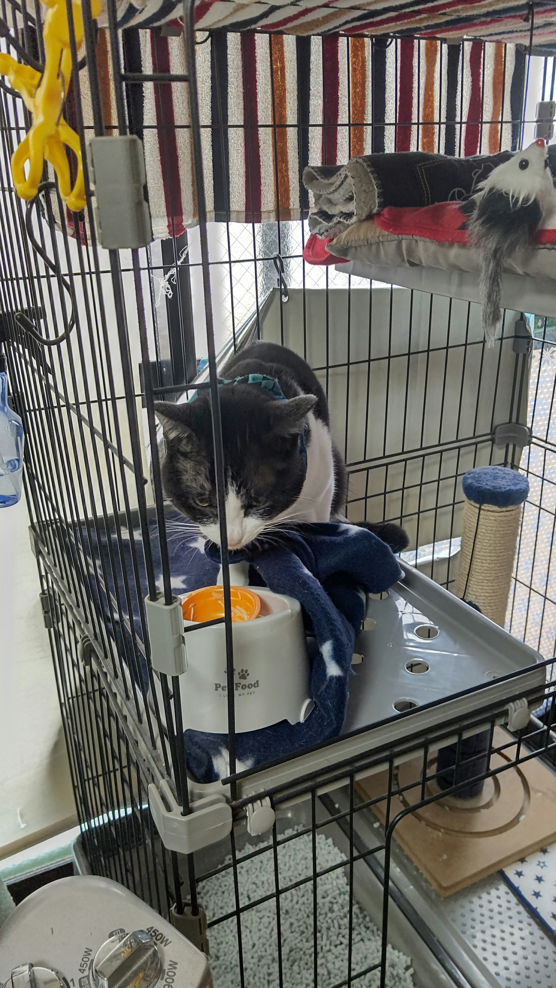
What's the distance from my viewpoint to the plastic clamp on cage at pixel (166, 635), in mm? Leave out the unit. 704
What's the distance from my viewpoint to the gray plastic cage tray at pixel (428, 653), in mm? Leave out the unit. 1075
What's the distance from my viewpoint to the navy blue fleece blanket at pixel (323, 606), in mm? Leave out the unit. 939
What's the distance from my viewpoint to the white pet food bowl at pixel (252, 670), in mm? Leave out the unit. 870
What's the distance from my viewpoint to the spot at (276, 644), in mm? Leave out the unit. 877
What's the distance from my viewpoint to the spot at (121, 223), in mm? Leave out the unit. 620
